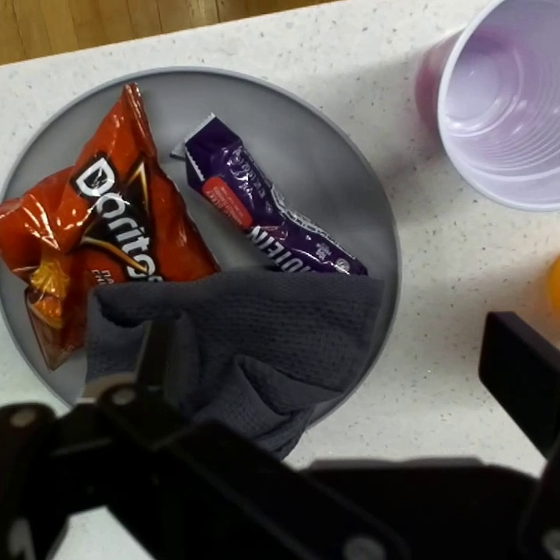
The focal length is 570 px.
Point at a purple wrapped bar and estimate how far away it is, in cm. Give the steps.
Location: (257, 194)
Edges: (190, 136), (323, 272)
Size in pixels = √((323 − 190)² + (272 − 136)²) = 190 px
True size ≈ 11.2 cm
Depth = focal length × true size / size in pixels = 570 × 11.2 / 190 = 33.6 cm
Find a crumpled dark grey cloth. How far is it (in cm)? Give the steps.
Location: (248, 334)
Edges: (87, 354), (369, 369)
Size in pixels = √((369 − 87)² + (369 − 354)²) = 282 px
True size ≈ 16.6 cm
Depth = focal length × true size / size in pixels = 570 × 16.6 / 282 = 33.6 cm
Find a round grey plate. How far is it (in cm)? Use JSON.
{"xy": [343, 178], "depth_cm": 34.4}
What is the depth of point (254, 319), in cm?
34.4
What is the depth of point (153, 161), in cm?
31.8
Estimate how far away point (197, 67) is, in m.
0.322
